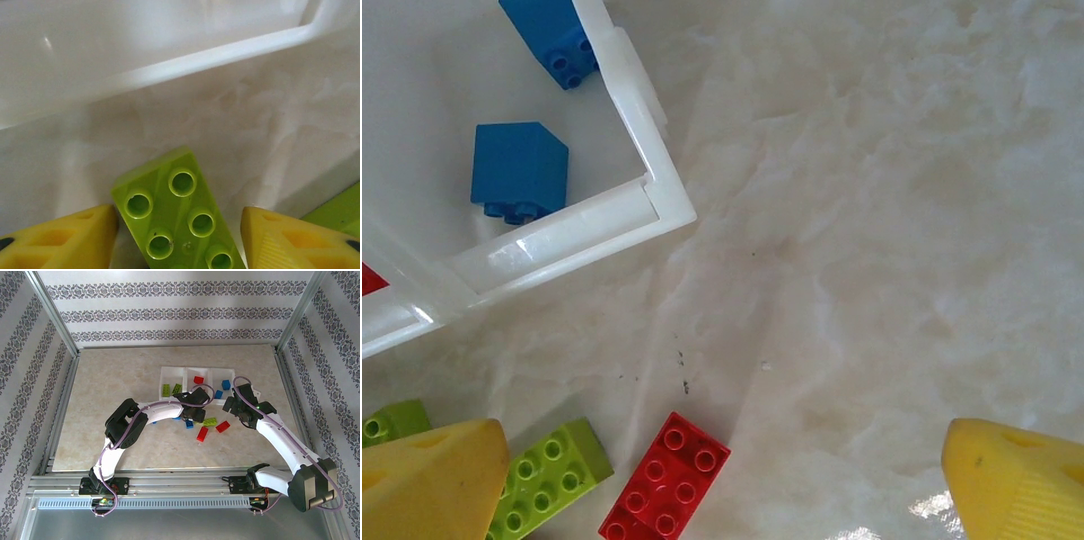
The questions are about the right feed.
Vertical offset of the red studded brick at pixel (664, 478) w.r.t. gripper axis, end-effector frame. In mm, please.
down 93mm
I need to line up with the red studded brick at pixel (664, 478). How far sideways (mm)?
left 27mm
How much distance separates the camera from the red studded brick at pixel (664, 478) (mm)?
approx. 195mm
